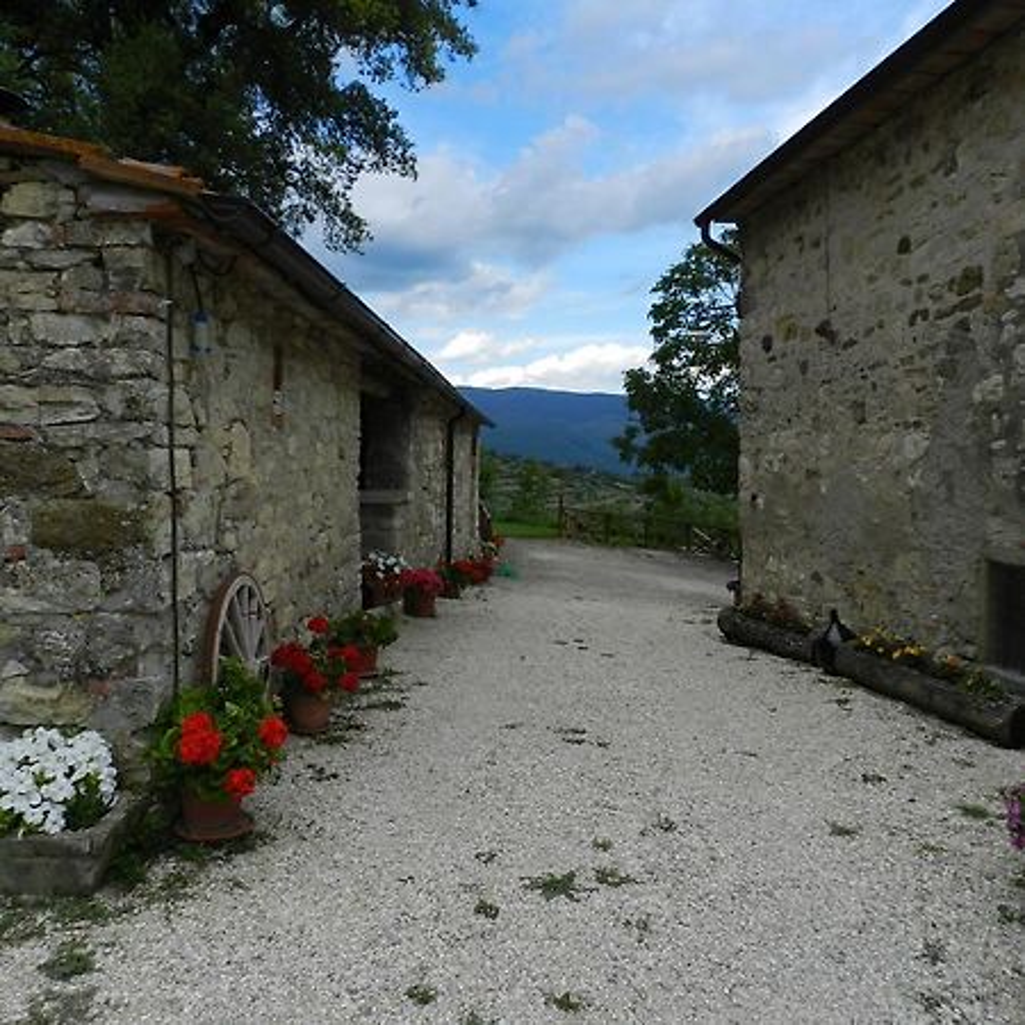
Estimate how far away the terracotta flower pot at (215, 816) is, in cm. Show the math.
Endpoints: (178, 818), (253, 824)
Real size ≈ 31.7 cm
Size in pixels = sqrt((253 - 178)^2 + (824 - 818)^2) = 75 px
Focal length ≈ 840 px
Depth = focal length * real size / size in pixels = 840 * 31.7 / 75 = 355.0 cm
